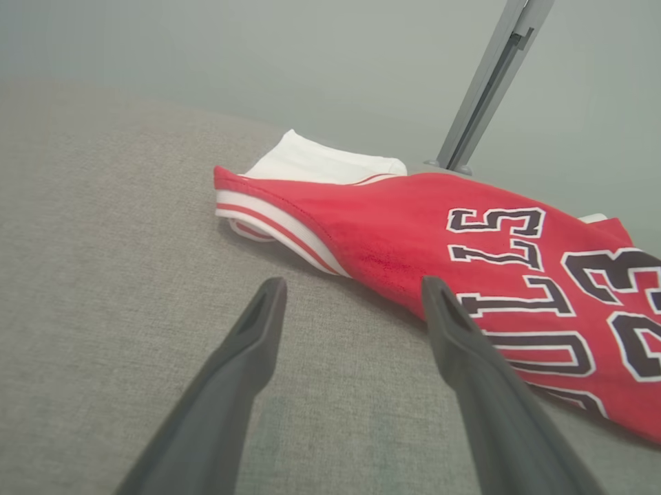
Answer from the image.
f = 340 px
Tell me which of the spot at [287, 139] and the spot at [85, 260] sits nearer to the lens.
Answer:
spot at [85, 260]
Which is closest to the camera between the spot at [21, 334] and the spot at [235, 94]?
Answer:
spot at [21, 334]
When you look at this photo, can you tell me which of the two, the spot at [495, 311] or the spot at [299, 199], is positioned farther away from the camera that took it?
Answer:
spot at [299, 199]
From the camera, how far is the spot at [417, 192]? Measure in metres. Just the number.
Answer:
0.225
